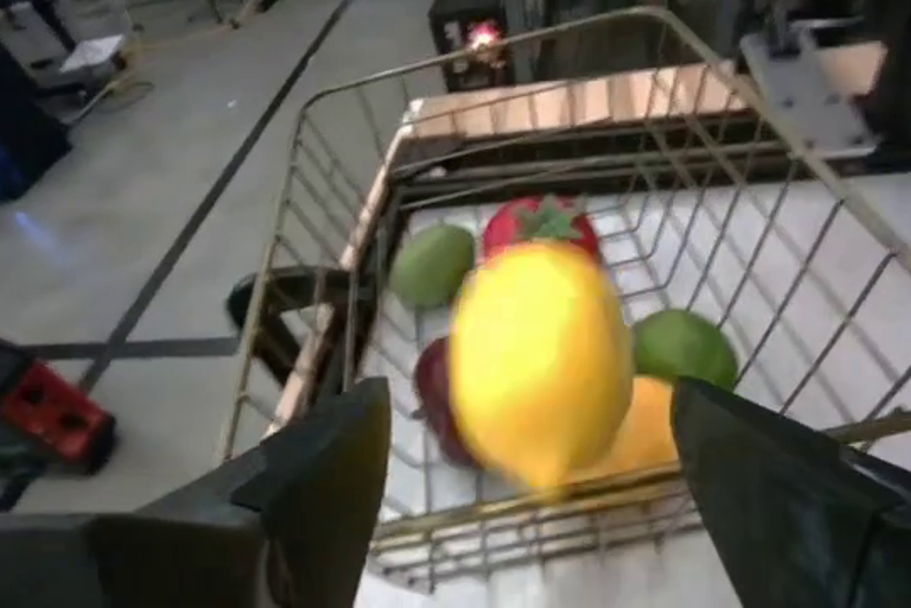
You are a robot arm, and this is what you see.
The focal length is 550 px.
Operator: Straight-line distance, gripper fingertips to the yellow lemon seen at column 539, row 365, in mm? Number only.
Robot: 26
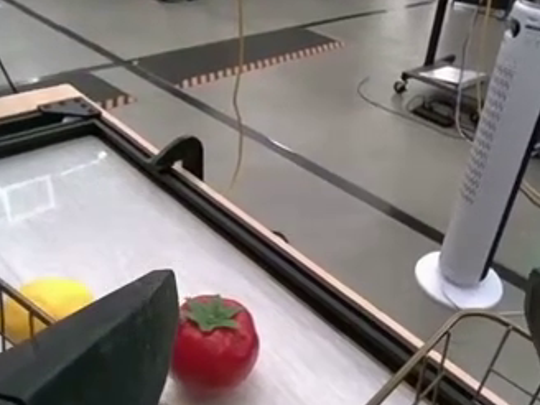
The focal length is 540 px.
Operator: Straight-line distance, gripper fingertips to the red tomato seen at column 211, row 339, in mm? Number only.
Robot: 273
